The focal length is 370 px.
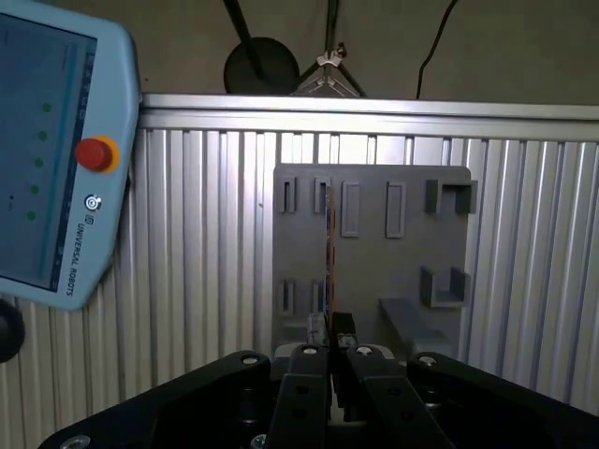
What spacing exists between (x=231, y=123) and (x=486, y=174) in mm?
275

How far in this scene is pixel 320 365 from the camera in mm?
107

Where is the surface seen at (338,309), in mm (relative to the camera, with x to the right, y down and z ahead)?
(42, 88, 404)

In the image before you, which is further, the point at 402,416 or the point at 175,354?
the point at 175,354

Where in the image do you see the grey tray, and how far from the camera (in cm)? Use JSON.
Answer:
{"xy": [374, 257], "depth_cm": 39.5}

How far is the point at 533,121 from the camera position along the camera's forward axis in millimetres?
383

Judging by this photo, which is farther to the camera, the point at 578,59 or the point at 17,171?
the point at 578,59

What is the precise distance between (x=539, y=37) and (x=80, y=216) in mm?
1290

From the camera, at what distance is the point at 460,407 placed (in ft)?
0.342

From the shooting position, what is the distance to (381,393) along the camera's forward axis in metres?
0.090

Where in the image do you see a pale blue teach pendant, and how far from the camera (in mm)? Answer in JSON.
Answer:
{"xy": [47, 158], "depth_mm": 366}

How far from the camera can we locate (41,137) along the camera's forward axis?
0.363m

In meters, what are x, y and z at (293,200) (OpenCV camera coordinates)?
(-0.007, -0.028, 0.370)

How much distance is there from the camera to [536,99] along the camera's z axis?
110.6 cm

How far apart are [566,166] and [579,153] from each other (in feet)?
0.059

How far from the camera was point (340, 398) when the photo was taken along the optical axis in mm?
121

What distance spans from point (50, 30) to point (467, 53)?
109.8 centimetres

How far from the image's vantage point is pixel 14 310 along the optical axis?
42.2 cm

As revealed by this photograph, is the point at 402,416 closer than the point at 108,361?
Yes
